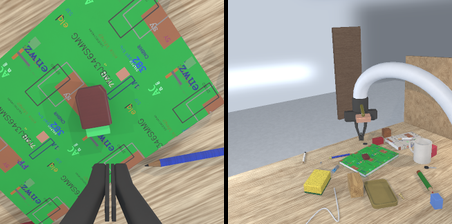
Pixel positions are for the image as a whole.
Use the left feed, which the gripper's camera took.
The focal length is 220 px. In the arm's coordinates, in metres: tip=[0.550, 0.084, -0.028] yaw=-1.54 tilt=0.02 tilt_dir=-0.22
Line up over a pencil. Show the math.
Pencil: at (205, 154)
Spot straight below the gripper: (109, 132)
Gap right in the image ≈ 0.103 m
Gap up in the image ≈ -0.033 m
Image right, in the arm's axes = (cos(yaw), sin(yaw)) = (cos(-1.54), sin(-1.54)) = (0.031, -1.000)
Image up, in the arm's axes = (-sin(yaw), cos(yaw)) = (1.000, 0.031)
Move = gap right · image right + gap up · image up = 0.103 · (0.031, -1.000) + (-0.033) · (1.000, 0.031) = (-0.030, -0.104) m
New position = tip + move = (0.550, 0.084) + (-0.030, -0.104) = (0.520, -0.020) m
Distance to move = √((-0.030)² + (-0.104)²) = 0.108 m
Lined up before moving (within 0.02 m)? 0.108 ≥ 0.02, so no
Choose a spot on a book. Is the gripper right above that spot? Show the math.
Book: at (43, 83)
Spot straight below the gripper: (109, 132)
Gap right in the image ≈ -0.064 m
Gap up in the image ≈ 0.046 m
Image right, in the arm's axes = (cos(yaw), sin(yaw)) = (cos(-1.54), sin(-1.54)) = (0.031, -1.000)
Image up, in the arm's axes = (-sin(yaw), cos(yaw)) = (1.000, 0.031)
Move = gap right · image right + gap up · image up = -0.064 · (0.031, -1.000) + 0.046 · (1.000, 0.031) = (0.044, 0.065) m
New position = tip + move = (0.550, 0.084) + (0.044, 0.065) = (0.594, 0.149) m
Distance to move = √(0.044² + 0.065²) = 0.078 m
Lined up (within 0.02 m)? 0.078 ≥ 0.02, so no
